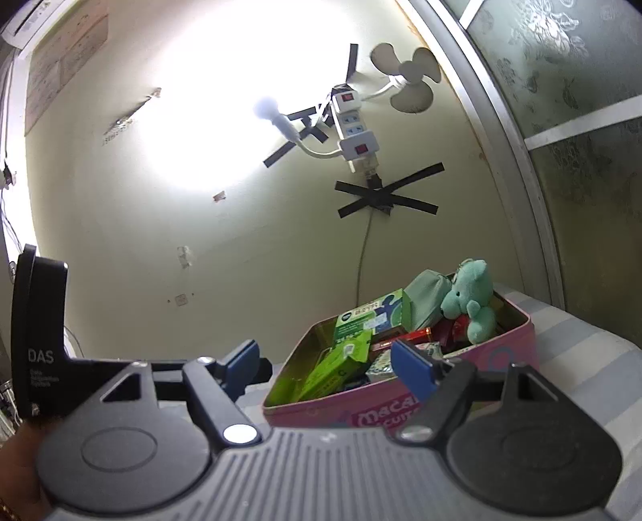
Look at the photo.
<question>Would pixel 216,468 be more than 4 inches from the camera in this shot?
a: No
b: Yes</question>
<answer>a</answer>
<question>How far does pixel 265,324 lie from the point of view of this shot?
a: 25.3 inches
b: 46.9 inches</question>
<answer>a</answer>
<question>Distance of pixel 478,243 from the lens?
a: 14.8 inches
b: 22.5 inches
c: 34.3 inches</question>
<answer>b</answer>
